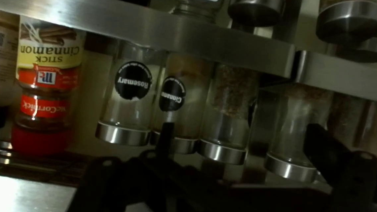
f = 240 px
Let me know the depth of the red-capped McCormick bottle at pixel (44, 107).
Its depth is about 19.2 centimeters.
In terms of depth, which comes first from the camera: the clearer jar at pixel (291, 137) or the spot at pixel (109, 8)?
I'd say the spot at pixel (109, 8).
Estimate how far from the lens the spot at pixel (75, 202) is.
Roughly 8.5 centimeters.
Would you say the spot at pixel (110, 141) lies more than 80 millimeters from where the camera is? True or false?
True.
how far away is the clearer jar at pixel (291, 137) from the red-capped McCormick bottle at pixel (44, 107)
Straight line: 20.6 centimeters.
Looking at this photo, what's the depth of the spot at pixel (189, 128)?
Roughly 21.1 centimeters.
